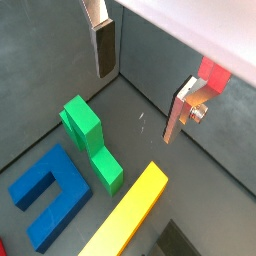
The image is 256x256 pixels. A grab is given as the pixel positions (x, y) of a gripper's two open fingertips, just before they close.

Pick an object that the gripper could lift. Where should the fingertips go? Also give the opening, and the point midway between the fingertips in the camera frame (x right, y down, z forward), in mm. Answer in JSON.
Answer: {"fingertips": [[66, 146], [102, 114]], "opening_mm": 75, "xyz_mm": [-68, 0, 272]}

